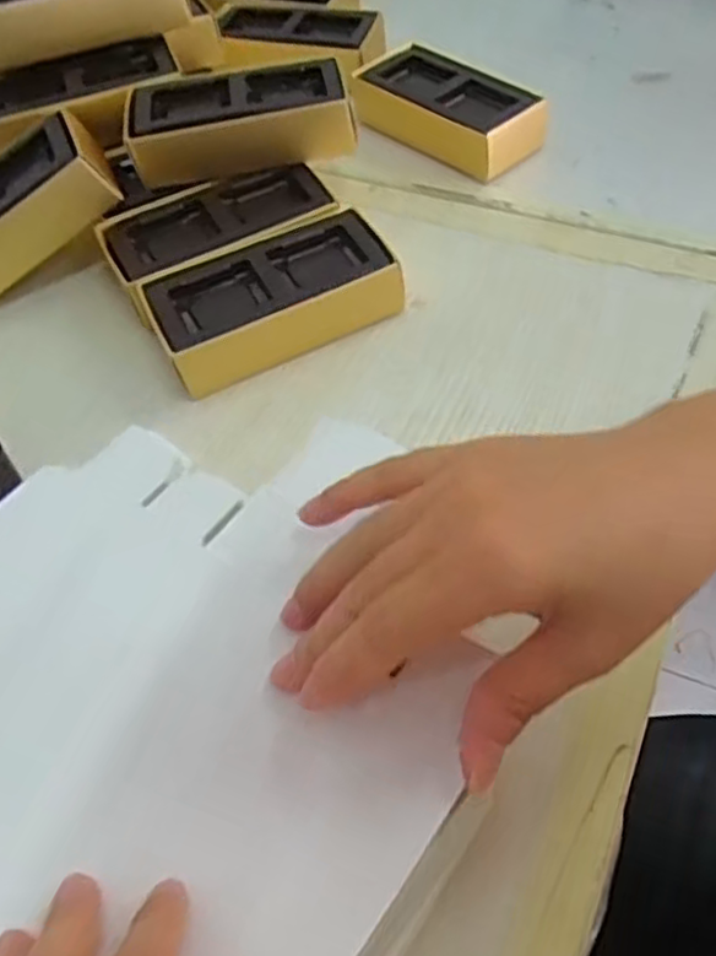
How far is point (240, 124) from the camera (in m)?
0.422
